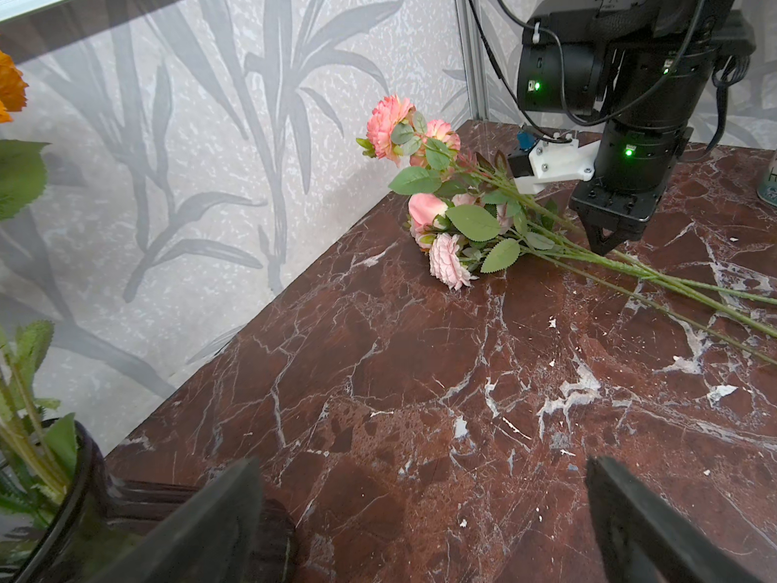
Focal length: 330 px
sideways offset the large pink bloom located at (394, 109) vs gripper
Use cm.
Looks like 3.6cm to the left.
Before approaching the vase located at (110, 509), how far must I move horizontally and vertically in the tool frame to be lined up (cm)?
You'd move 18.2cm to the left and 10.7cm down.
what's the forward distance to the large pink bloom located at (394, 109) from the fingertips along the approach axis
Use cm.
Roughly 39.4cm ahead of the tips.
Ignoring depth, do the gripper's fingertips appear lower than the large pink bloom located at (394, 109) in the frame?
Yes.
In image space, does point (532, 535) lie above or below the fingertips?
In the picture, point (532, 535) is below the fingertips.
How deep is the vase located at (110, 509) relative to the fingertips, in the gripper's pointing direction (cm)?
About 5.5cm along the axis.
